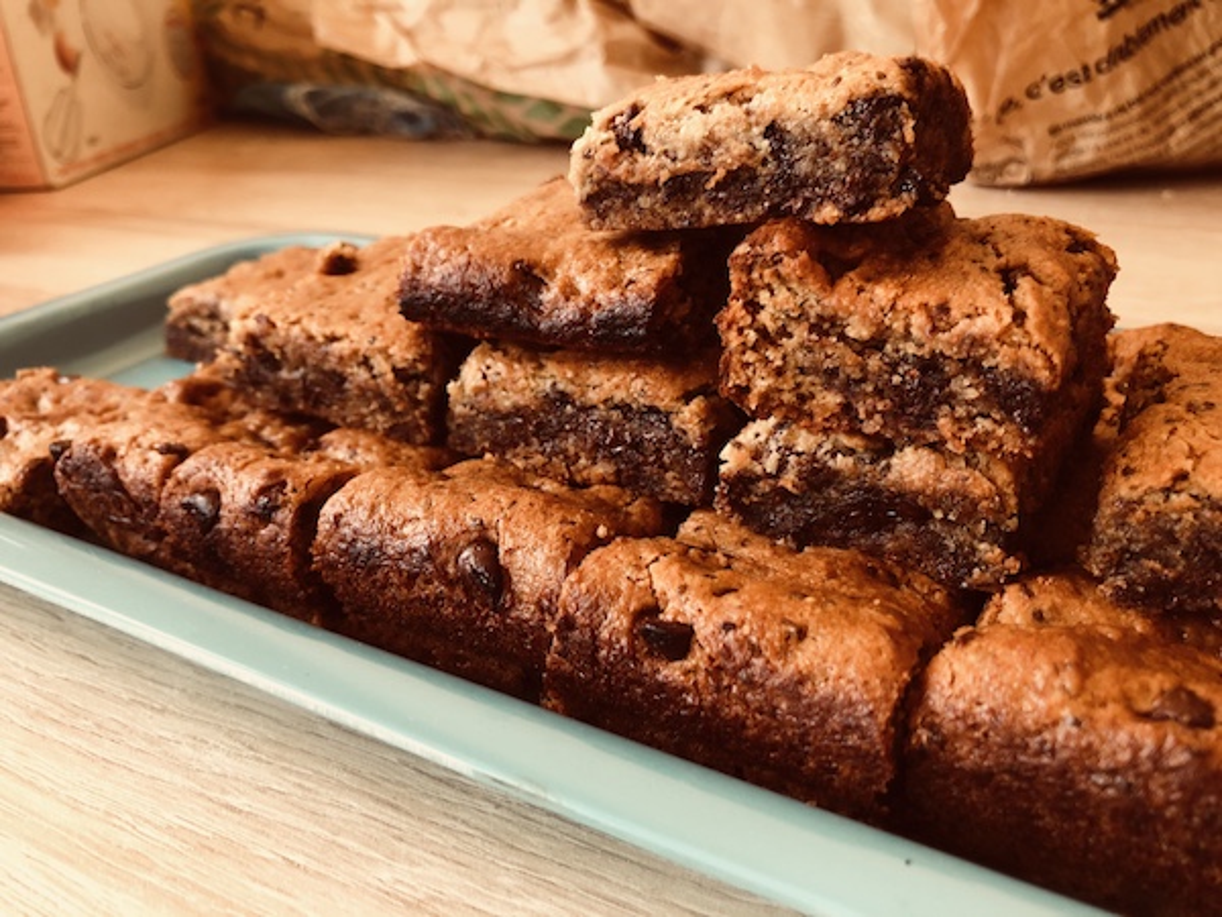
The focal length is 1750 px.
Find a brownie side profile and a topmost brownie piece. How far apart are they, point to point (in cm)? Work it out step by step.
Brownie side profile: at (748, 657), depth ~ 22.9 cm
Topmost brownie piece: at (776, 145), depth ~ 23.8 cm
Gap across the image ~ 6.9 cm
Depth gap = 23.8 - 22.9 = 0.9 cm
Straight-line distance = sqrt(gap across the image**2 + depth gap**2) = sqrt(6.9**2 + 0.9**2) = 7.0 cm
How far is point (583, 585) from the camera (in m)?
0.24
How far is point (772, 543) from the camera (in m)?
0.25
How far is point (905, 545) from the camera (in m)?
0.25
